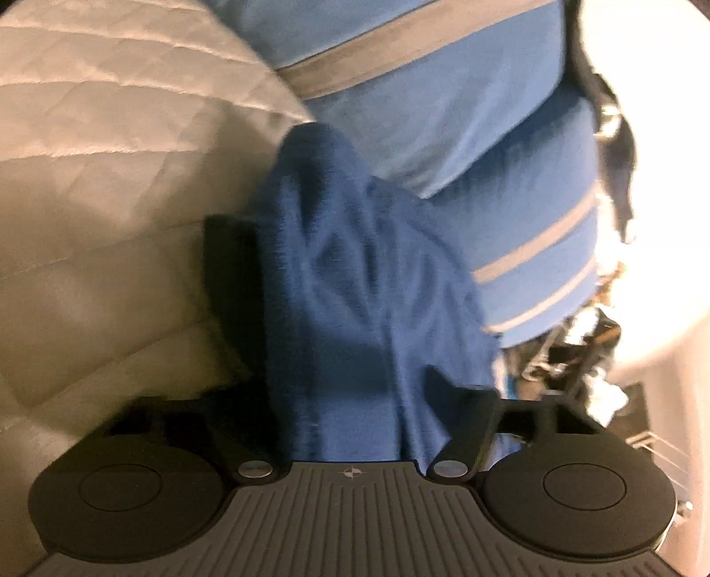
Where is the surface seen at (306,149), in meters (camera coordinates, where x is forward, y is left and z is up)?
(0.134, 0.022, 0.064)

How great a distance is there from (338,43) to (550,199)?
0.34 m

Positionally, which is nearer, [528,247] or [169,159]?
[169,159]

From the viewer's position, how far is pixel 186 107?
133mm

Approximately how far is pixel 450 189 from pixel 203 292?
0.31 metres

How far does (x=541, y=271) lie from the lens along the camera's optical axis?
19.11 inches

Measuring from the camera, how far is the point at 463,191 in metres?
0.35

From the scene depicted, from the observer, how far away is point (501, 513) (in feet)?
0.15

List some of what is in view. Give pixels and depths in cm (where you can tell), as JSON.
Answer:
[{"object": "dark blue fleece garment", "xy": [355, 266]}, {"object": "quilted beige bed cover", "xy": [111, 178], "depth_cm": 9.3}]

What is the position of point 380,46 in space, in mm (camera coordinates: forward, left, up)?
(187, -18, 180)

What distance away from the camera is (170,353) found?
104mm

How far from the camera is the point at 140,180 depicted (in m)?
0.11

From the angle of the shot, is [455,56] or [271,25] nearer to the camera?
[271,25]

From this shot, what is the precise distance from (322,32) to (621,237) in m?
0.81

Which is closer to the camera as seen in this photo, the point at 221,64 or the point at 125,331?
the point at 125,331

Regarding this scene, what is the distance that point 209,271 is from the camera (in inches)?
4.89

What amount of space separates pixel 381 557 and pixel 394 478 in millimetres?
21

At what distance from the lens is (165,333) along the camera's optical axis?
0.342 ft
